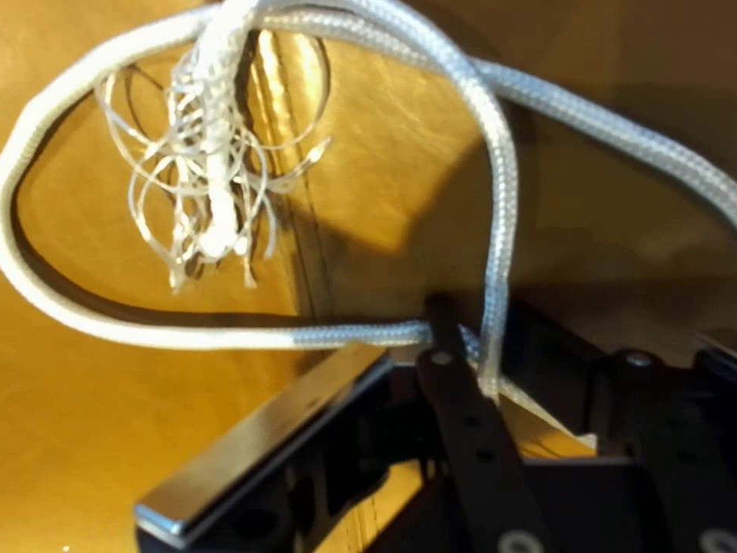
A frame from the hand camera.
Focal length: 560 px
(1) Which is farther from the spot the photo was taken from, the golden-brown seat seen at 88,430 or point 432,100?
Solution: The farther one is the golden-brown seat seen at 88,430.
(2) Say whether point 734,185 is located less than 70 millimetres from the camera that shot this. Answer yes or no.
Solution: No
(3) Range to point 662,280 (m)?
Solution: About 0.159 metres.
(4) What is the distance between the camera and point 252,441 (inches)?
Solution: It's roughly 3.8 inches from the lens.
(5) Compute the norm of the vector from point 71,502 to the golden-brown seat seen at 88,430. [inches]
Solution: It's about 1.5 inches.
